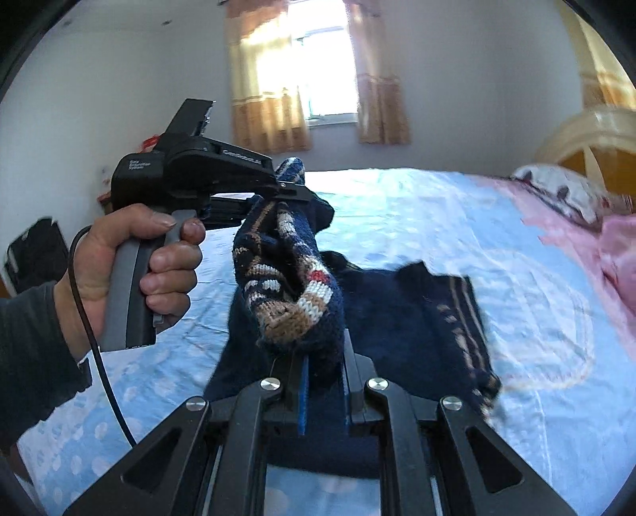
pixel of the navy knitted sweater = 413,318
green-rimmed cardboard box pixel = Not in view.
the point at 355,463 or the bed @ 437,222 farther away = The bed @ 437,222.
